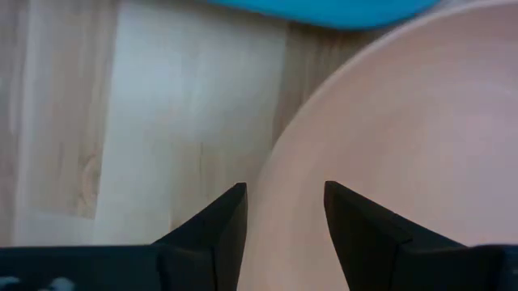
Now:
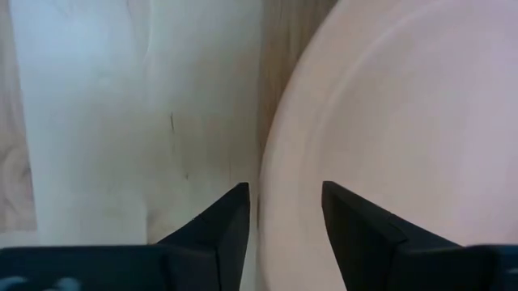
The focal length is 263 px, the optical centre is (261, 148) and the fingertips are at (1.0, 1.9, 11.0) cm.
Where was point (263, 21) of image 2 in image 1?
[281, 78]
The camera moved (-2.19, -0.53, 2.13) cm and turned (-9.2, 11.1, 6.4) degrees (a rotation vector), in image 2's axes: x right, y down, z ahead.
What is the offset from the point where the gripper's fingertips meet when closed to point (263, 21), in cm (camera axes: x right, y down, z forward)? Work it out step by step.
Same point in image 1: (281, 78)
Lens distortion: small
Corrected for the turn = (281, 78) rotated by (9.2, -11.1, -6.4) degrees = (219, 31)
Disparity in x = 219 − 263 = -44 px
Pixels from centre = 219 − 261 = -42 px
Depth = (focal length × move right − pixels from centre × move ahead) ÷ disparity = (263 × (-2.19) − (-42) × 2.13) ÷ (-44) = (-575.97 − (-89.46)) ÷ (-44) = -486.51 ÷ (-44) = 11.1 cm
Right of the camera = (x − centre x) × depth ÷ focal length = (263 − 261) × 11.1 ÷ 263 = 0.1 cm
Down from the camera = (y − centre y) × depth ÷ focal length = (21 − 148) × 11.1 ÷ 263 = -5.4 cm
Offset = (right, down, depth) − fingertips = (0.1, -5.4, 11.1) − (1.0, 1.9, 11.0) = (-0.9, -7.3, 0.1) cm
Between the fingers? no
